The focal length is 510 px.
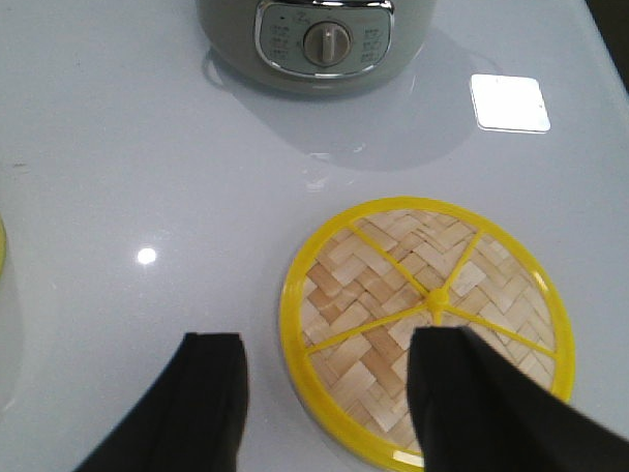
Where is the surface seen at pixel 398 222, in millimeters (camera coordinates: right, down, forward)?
(70, -12, 423)

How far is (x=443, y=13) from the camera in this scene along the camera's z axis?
62.4 cm

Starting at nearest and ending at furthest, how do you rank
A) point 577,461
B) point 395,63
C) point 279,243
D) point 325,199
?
point 577,461
point 279,243
point 325,199
point 395,63

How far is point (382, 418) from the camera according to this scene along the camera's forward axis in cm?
34.0

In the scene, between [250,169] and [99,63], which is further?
[99,63]

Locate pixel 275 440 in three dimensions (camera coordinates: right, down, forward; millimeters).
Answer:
(-26, 138, 350)

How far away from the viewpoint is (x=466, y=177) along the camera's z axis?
1.602 ft

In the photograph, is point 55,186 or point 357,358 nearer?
point 357,358

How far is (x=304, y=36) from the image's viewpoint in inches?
17.14

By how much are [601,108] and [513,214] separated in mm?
195

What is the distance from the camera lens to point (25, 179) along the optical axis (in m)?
0.446

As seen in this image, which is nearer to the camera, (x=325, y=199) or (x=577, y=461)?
(x=577, y=461)

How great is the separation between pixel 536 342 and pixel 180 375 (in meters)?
0.342

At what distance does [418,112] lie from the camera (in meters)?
0.530

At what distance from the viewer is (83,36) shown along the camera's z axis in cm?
55.0

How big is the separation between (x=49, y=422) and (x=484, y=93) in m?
0.502

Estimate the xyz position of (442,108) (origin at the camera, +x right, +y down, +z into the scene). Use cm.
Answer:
(13.5, -13.5, 53.7)

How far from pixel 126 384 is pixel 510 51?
53.6 cm

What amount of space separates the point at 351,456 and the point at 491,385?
0.940ft

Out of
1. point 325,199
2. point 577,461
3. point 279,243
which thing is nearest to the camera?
point 577,461

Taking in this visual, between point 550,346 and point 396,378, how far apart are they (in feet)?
0.409

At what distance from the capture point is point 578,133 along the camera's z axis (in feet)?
1.745

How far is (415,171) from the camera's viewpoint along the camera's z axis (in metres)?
0.488
